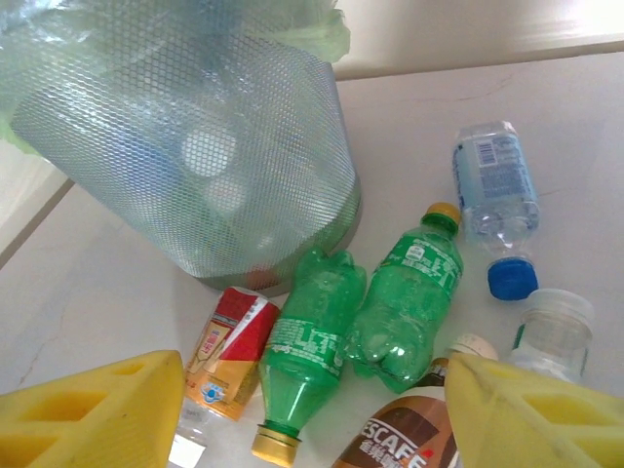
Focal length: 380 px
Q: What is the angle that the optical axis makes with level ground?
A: 47°.
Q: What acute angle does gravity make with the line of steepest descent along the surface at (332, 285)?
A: 71°.
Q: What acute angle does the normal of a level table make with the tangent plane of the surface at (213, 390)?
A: 51°.
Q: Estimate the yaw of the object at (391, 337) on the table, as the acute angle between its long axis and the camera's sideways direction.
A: 62°.
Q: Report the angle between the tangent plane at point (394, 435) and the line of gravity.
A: 73°.
